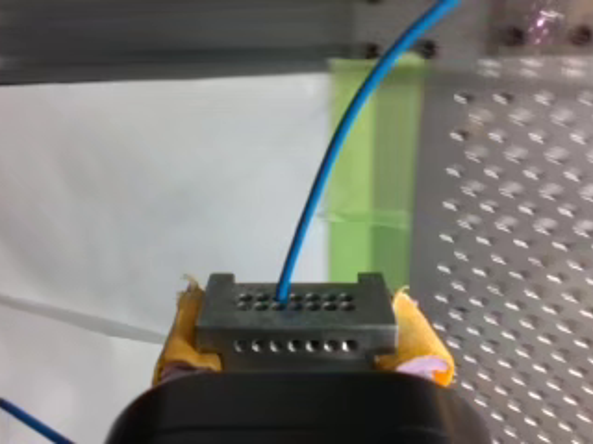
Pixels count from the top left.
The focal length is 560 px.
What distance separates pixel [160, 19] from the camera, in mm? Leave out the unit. 349
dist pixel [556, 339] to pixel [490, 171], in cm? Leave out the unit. 10.9
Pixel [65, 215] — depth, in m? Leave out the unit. 0.417
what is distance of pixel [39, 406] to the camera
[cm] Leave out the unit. 50.0
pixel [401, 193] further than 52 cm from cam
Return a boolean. false
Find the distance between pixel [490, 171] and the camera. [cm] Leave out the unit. 31.2
